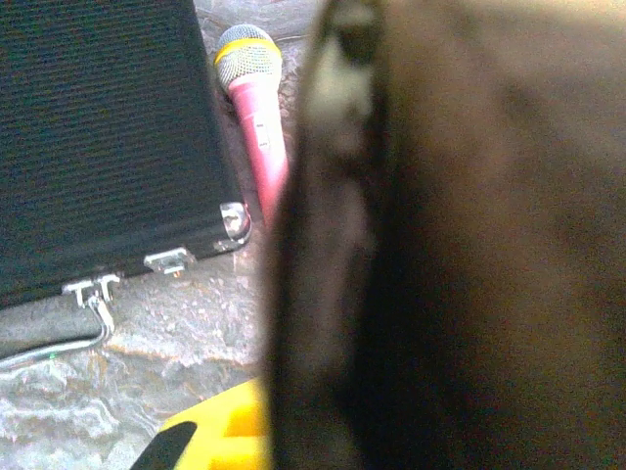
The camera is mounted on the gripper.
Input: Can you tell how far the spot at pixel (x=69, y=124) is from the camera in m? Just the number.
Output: 0.226
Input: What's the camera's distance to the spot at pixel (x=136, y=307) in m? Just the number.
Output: 0.263
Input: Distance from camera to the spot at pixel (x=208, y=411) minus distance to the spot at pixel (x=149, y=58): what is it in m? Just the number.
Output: -0.179
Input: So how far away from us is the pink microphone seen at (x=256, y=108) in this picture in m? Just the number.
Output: 0.277
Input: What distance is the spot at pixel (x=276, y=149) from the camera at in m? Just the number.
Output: 0.276
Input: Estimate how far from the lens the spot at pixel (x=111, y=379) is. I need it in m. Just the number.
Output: 0.249
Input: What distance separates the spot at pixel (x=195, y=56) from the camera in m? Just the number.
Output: 0.252
